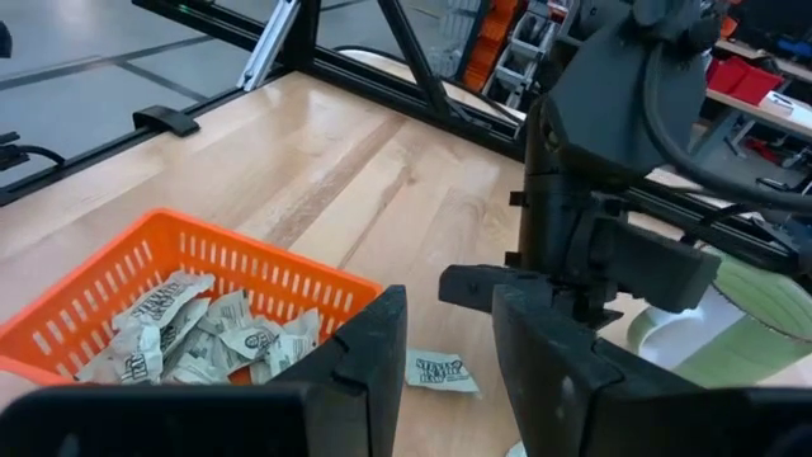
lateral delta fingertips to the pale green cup 19.7 centimeters right
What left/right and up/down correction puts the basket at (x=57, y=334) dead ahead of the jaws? 18.4 centimeters left / 6.2 centimeters down
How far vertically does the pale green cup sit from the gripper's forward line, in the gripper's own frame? 10.5 centimeters down
